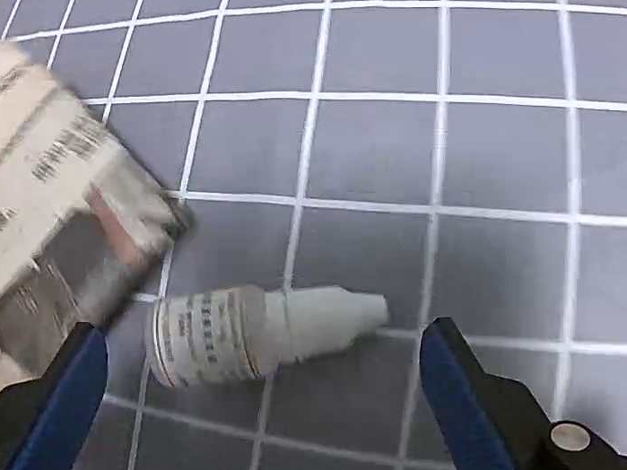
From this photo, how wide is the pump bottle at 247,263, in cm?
I don't see a pump bottle.

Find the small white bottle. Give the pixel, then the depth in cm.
253,329, 13.0 centimeters

